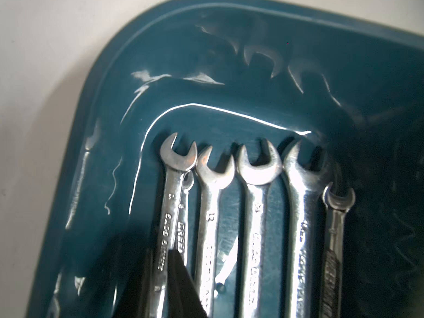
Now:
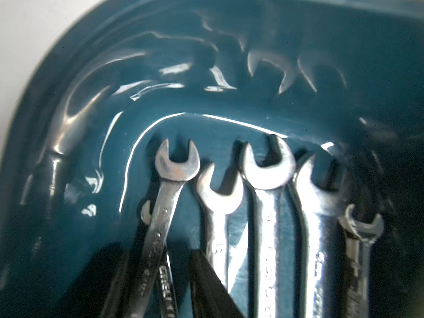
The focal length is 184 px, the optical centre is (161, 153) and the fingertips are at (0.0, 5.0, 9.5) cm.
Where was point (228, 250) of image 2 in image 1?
[219, 219]
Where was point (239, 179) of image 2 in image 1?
[233, 163]
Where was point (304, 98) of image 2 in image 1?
[292, 97]
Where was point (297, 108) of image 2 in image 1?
[285, 104]
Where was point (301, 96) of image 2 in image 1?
[289, 95]
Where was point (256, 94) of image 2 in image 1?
[249, 89]
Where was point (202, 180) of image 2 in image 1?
[201, 159]
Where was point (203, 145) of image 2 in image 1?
[203, 131]
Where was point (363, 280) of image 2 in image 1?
[339, 242]
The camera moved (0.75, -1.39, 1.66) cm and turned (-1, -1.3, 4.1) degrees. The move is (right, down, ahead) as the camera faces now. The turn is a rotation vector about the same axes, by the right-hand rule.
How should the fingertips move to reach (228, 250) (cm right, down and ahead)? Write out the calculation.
In image 1: (219, 219)
Lens distortion: small
Without the rotation = (219, 219) rotated by (1, 1.3, -4.1) degrees = (228, 211)
Disparity in y = 211 - 250 = -39 px
Pixels from centre = 211 - 153 = 58 px
Depth = (focal length · move down - pixels from centre · move ahead) / disparity = (184 · (-1.39) - 58 · 1.66) / (-39) = (-255.76 - 96.28) / (-39) = -352.04 / (-39) = 9.0 cm
Right of the camera ≈ 3.3 cm
Down from the camera ≈ 4.5 cm
Offset = (right, down, depth) - fingertips = (3.3, 4.5, 9.0) - (0.0, 5.0, 9.5) = (3.3, -0.5, -0.5) cm
Between the fingers? maybe
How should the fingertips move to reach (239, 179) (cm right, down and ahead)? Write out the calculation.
In image 1: (233, 163)
Lens distortion: small
Without the rotation = (233, 163) rotated by (1, 1.3, -4.1) degrees = (238, 154)
Disparity in y = 154 - 179 = -25 px
Pixels from centre = 154 - 153 = 1 px
Depth = (focal length · move down - pixels from centre · move ahead) / disparity = (184 · (-1.39) - 1 · 1.66) / (-25) = (-255.76 - 1.66) / (-25) = -257.42 / (-25) = 10.3 cm
Right of the camera ≈ 4.4 cm
Down from the camera ≈ 1.3 cm
Offset = (right, down, depth) - fingertips = (4.4, 1.3, 10.3) - (0.0, 5.0, 9.5) = (4.4, -3.7, 0.8) cm
Between the fingers? no
